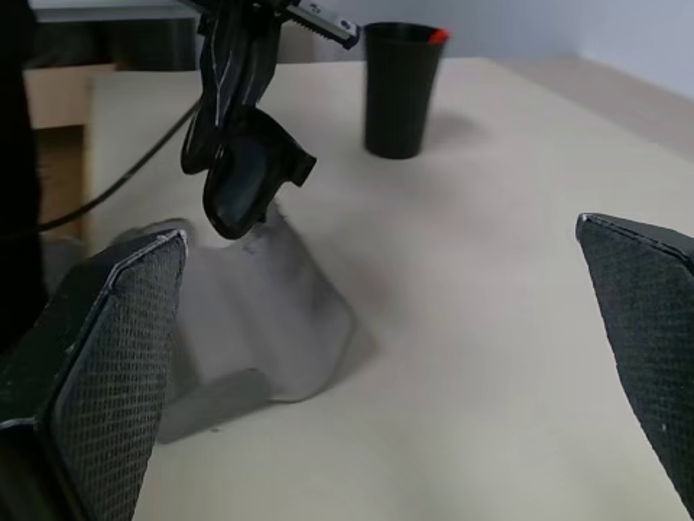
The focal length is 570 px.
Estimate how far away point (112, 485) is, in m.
0.07
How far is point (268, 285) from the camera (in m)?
0.37
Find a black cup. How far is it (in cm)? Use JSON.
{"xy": [389, 125], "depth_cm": 52.8}
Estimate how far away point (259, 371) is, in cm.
28.0
